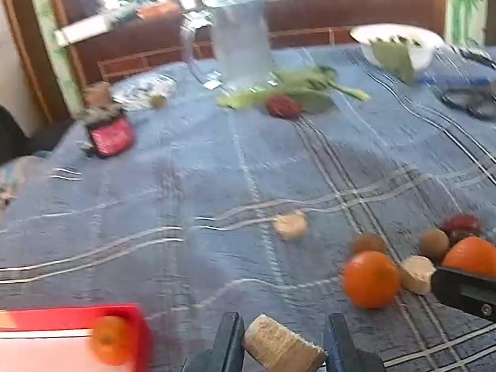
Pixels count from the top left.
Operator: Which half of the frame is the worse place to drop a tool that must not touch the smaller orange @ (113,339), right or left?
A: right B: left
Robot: B
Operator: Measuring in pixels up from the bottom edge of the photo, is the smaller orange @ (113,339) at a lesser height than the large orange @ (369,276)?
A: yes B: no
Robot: A
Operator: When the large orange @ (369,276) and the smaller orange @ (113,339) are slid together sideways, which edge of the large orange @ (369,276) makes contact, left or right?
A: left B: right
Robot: A
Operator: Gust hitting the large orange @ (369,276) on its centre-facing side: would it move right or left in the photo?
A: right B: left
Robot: A
